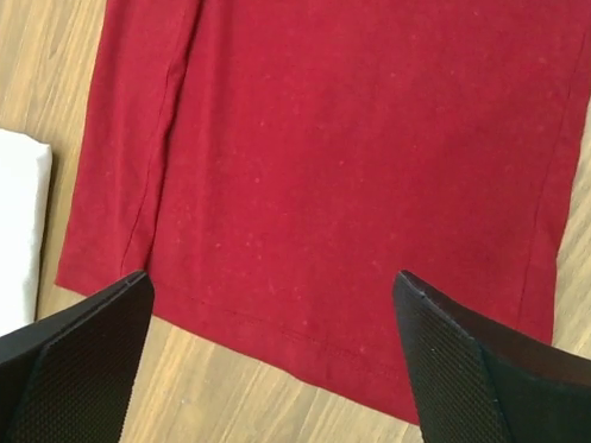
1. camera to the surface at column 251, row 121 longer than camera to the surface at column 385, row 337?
Yep
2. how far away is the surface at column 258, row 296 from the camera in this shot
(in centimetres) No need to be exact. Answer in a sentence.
It's roughly 33 cm from the lens.
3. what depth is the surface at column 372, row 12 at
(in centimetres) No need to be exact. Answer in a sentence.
It's 29 cm away.
